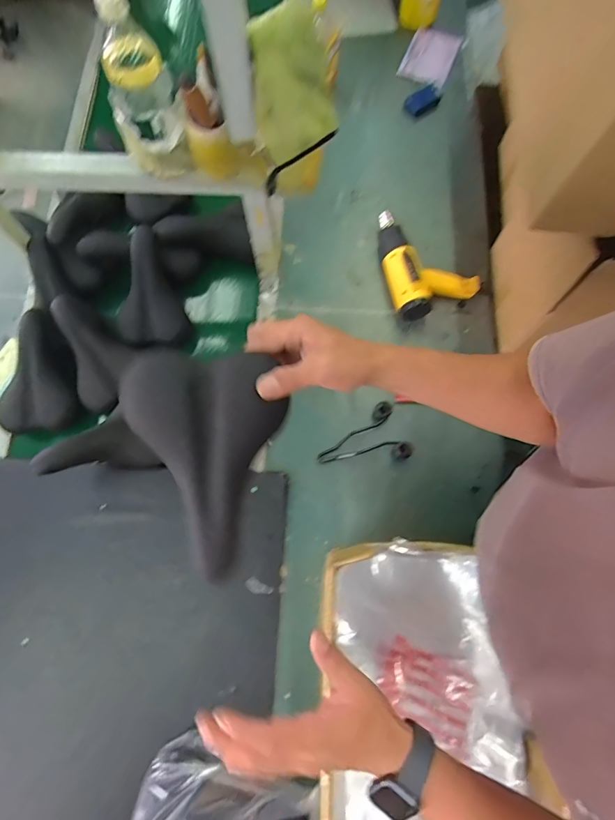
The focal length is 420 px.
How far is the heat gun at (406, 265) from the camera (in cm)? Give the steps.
Edges: (378, 216), (480, 290)
True size: about 29.1 cm
Size in the image = sqrt((480 - 378)^2 + (290 - 216)^2) = 126 px
Distance from the camera = focal length * true size / size in the image = 420 * 29.1 / 126 = 97.0 cm
